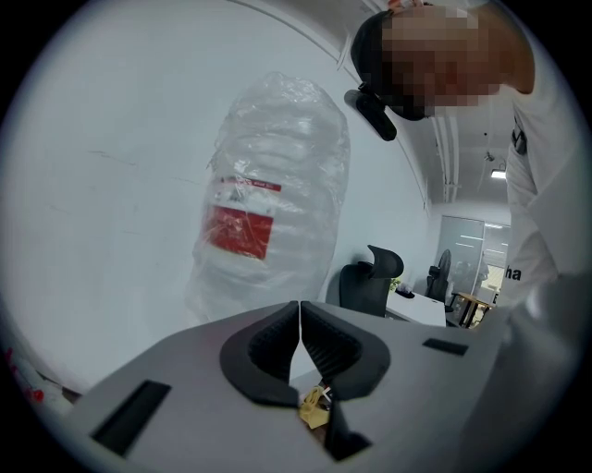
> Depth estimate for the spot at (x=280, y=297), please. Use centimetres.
Approximately 18.7 centimetres.
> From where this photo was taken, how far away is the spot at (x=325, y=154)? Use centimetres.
Approximately 16.9 centimetres.
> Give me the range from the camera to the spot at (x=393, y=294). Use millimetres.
Approximately 1230 millimetres.
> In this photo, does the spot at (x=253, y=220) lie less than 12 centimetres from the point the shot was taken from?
No.
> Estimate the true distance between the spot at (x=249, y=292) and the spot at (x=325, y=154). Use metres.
Approximately 0.208 metres.
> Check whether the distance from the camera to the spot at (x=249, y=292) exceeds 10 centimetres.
Yes.
